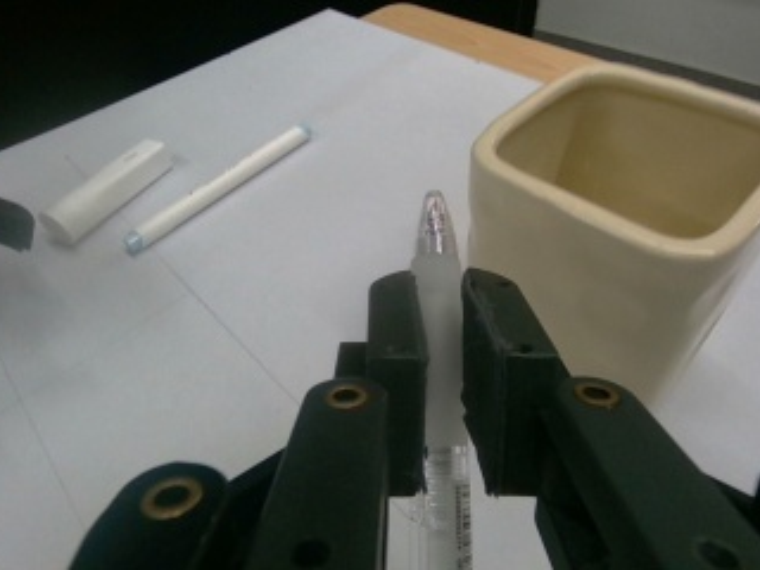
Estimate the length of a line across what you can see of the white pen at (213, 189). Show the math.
Real size ≈ 14.0 cm
Edges: (127, 247), (305, 128)
Size in pixels = √((305 - 127)² + (247 - 128)²) = 214 px
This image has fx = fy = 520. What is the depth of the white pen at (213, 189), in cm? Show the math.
Distance from the camera = focal length × real size / size in pixels = 520 × 14.0 / 214 = 34.0 cm
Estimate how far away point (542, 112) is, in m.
0.18
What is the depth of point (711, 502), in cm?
5.1
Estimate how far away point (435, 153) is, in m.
0.35
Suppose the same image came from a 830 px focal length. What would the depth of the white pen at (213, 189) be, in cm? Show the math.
Distance from the camera = focal length × real size / size in pixels = 830 × 14.0 / 214 = 54.3 cm
